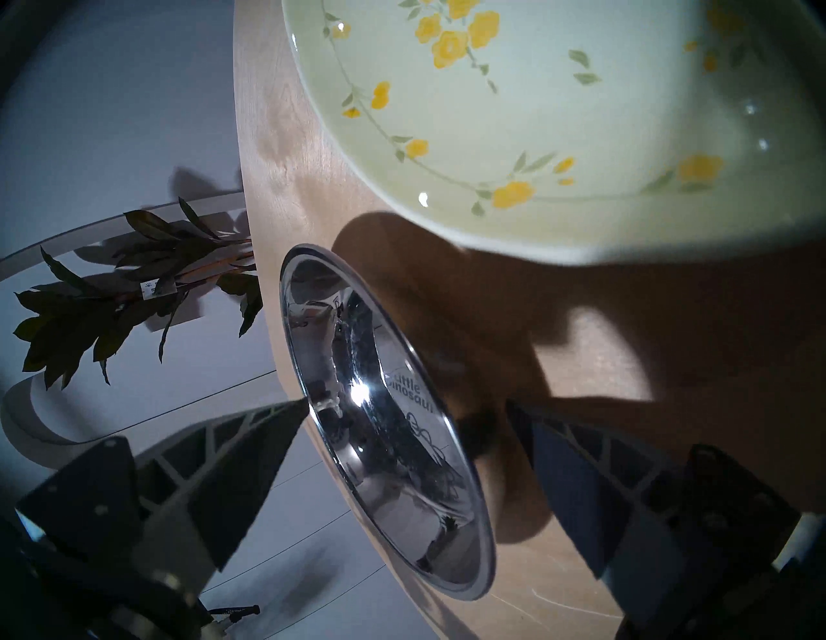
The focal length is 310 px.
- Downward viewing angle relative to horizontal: 32°
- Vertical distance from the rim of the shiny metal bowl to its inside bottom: 0.035 m
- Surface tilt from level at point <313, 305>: 61°
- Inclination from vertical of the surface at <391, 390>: 88°
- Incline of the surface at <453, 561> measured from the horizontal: 59°
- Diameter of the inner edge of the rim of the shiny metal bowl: 0.177 m
